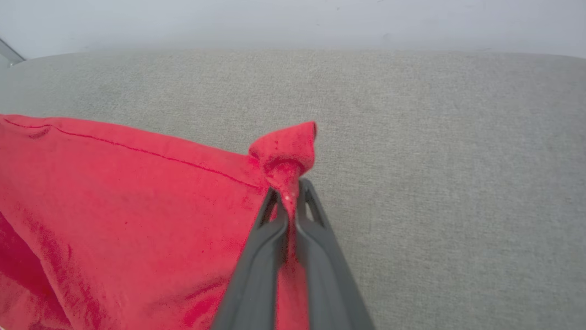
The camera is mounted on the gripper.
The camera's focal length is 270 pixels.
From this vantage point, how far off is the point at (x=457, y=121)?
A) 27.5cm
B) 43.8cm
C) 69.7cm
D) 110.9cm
A)
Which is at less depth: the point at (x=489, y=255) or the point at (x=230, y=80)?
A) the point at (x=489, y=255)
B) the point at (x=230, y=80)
A)
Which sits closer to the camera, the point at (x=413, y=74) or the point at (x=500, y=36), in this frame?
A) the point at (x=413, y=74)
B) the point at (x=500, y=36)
A)
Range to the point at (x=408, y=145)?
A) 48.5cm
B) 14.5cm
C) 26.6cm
C)
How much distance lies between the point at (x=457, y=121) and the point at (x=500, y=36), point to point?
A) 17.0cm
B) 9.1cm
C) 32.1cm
C)
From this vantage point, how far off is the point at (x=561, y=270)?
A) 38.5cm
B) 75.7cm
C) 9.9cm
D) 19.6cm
D)
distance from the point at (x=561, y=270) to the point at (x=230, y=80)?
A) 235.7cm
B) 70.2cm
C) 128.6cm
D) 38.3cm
D)
